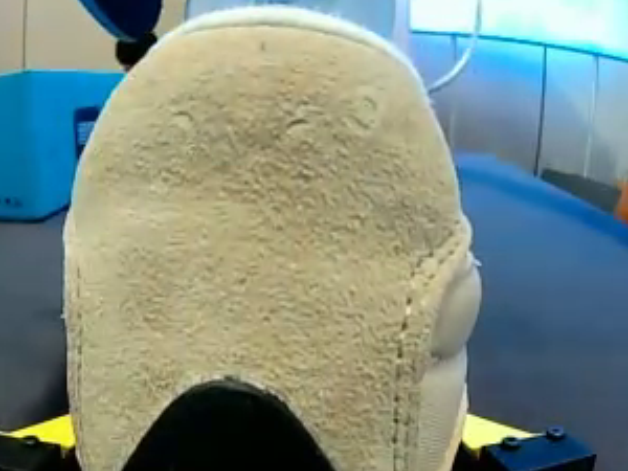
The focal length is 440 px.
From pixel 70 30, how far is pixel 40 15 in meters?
0.203

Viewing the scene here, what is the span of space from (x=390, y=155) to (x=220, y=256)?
0.097ft

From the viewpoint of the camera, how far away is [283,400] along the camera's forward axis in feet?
0.197

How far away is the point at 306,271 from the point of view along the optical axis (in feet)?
0.207

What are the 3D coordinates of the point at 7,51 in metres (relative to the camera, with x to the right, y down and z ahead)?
(-1.596, -0.996, 1.784)

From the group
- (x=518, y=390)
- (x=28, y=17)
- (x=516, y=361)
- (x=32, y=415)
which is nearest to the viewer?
(x=32, y=415)

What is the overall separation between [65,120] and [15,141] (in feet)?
0.213

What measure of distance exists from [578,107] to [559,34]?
1.252 feet

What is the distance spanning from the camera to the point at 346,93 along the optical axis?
0.064m

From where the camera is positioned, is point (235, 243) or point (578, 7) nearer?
point (235, 243)

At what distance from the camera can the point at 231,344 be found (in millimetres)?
62

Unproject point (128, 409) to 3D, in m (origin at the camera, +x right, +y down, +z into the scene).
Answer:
(-0.029, 0.028, 0.062)

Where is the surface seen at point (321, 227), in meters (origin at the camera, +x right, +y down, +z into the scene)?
(0.001, -0.001, 0.064)

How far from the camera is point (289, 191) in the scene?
64mm

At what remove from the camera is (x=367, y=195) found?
65 mm

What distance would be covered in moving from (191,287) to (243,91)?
0.098 feet

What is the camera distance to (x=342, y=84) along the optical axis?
0.064m

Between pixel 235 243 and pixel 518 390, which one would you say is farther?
pixel 518 390

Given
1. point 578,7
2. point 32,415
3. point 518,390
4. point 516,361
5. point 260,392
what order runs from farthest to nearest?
point 578,7 > point 516,361 > point 518,390 > point 32,415 > point 260,392

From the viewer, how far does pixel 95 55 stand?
218.3cm

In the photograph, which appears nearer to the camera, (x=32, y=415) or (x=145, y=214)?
(x=145, y=214)

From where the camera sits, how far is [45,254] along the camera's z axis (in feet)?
0.922

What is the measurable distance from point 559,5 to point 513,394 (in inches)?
76.38
